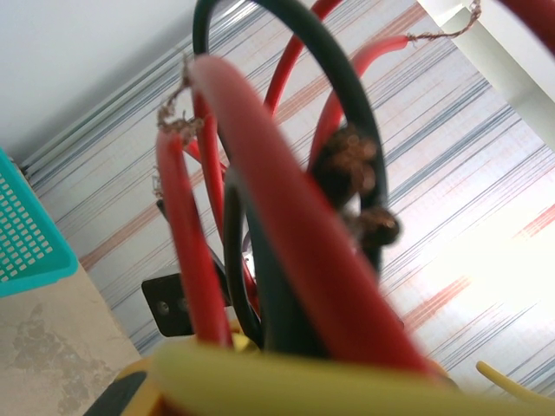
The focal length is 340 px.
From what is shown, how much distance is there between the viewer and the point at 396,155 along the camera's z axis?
734 mm

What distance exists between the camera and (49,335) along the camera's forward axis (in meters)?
0.506

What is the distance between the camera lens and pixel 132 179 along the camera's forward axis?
771 mm

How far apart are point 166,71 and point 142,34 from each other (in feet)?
0.294

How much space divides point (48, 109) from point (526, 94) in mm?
2413

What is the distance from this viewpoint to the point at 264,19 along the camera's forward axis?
78.0 cm

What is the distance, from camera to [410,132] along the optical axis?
28.95 inches

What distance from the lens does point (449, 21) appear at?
81.61 inches

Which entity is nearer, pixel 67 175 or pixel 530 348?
pixel 530 348

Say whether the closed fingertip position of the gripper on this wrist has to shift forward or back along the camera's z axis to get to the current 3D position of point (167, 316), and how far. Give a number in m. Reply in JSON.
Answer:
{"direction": "forward", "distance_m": 0.123}

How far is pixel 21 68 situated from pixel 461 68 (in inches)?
35.24

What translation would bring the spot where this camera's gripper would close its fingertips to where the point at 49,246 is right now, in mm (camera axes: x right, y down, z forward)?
(-330, 26, 397)

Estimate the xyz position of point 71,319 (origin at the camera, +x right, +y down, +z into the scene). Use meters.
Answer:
(-0.342, 0.192, 0.566)

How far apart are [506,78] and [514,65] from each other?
84mm

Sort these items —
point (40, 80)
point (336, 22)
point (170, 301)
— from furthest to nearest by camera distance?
1. point (336, 22)
2. point (40, 80)
3. point (170, 301)

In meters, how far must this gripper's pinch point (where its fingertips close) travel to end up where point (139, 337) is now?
0.751

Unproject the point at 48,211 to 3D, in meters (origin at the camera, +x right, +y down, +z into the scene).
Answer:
(-0.523, 0.014, 0.778)

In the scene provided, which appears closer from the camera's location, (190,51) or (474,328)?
(474,328)

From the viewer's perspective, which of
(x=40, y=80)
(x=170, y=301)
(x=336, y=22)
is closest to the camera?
(x=170, y=301)

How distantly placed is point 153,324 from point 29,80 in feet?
1.829

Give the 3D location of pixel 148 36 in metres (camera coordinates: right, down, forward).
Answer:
(-0.285, -0.384, 0.761)

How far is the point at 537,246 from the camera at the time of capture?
68.8 centimetres

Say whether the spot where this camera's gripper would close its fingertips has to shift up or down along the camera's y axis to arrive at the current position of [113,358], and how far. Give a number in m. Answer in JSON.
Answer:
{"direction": "down", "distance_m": 0.235}

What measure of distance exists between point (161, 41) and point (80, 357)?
686 mm

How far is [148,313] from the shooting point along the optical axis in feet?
2.426

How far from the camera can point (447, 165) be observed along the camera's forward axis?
28.44 inches

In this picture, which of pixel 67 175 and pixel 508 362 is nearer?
pixel 508 362
